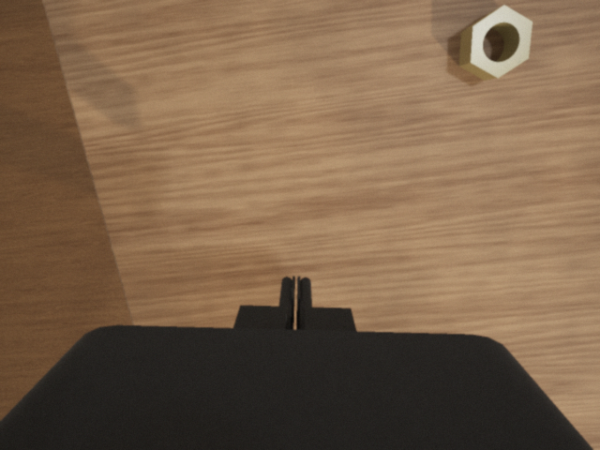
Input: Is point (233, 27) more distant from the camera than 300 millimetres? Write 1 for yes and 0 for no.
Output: 0
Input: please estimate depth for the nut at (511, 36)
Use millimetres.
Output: Roughly 167 millimetres.
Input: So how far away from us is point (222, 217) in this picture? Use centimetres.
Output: I'd estimate 20.3 centimetres.
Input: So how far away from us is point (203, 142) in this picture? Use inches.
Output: Point (203, 142) sits about 7.5 inches away.
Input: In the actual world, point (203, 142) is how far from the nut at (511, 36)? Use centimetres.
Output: ~15.6 centimetres
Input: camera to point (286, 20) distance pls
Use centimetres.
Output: Depth: 17.4 centimetres.
